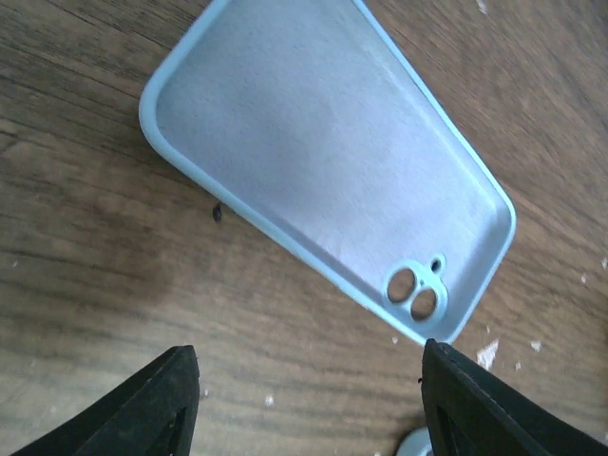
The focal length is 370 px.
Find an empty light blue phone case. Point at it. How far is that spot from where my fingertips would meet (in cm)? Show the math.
Where the fingertips would meet: at (310, 366), depth ≈ 9.5 cm
Empty light blue phone case: at (323, 161), depth ≈ 13.1 cm
Forward = object depth - fingertip depth = 13.1 - 9.5 = 3.6 cm
Right of the fingertips ≈ 0.5 cm
Down from the fingertips ≈ -5.9 cm
Straight-line distance = sqrt(forward^2 + right^2 + down^2) = sqrt(3.6^2 + 0.5^2 + (-5.9)^2) = 6.9 cm
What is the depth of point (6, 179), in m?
0.093
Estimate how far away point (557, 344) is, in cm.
22.4
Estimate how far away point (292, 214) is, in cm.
12.8
